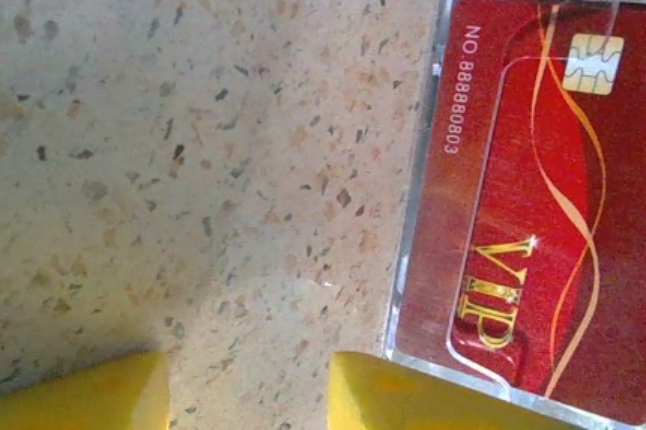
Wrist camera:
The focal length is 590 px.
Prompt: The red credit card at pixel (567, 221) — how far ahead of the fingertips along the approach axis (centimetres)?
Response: 3.5 centimetres from the fingertips.

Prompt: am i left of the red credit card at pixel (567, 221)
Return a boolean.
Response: True

